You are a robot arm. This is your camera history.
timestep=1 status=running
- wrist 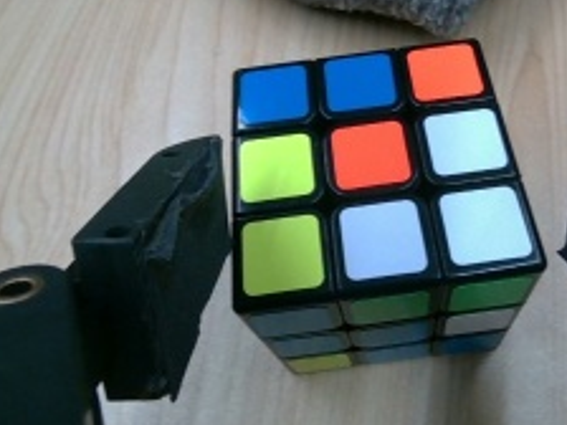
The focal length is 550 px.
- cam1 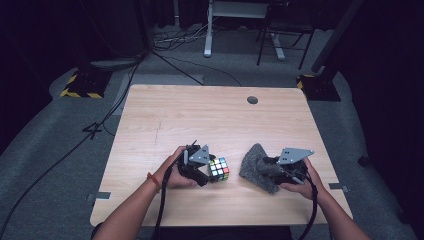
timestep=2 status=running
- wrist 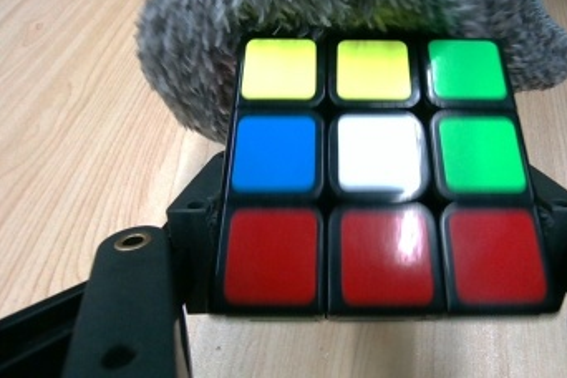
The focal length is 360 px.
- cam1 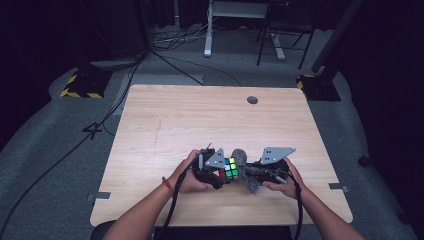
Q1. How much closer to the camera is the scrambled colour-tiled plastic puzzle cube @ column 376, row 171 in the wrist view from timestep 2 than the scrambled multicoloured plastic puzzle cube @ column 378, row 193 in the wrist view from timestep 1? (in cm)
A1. 2.2 centimetres.

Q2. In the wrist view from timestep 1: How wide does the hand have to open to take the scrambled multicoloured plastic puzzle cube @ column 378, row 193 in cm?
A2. 5.0 centimetres.

